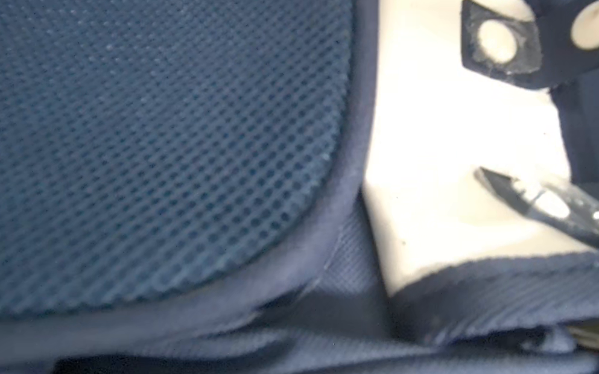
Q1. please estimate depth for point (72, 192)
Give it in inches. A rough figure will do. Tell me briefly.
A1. Somewhere near 3 inches.

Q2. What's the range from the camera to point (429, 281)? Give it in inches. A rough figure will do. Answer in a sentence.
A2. I'd say 3 inches.

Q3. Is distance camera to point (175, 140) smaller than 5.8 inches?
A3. yes

